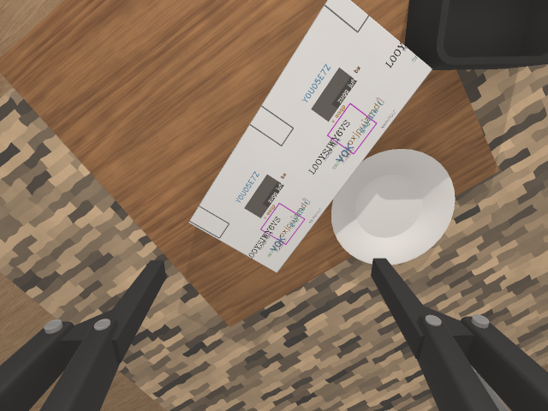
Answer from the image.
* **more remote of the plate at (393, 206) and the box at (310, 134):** plate
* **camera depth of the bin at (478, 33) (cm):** 33
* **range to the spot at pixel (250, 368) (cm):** 48
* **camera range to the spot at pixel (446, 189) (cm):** 38
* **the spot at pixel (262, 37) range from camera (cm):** 33
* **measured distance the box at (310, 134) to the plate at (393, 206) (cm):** 17
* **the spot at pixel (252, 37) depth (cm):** 33
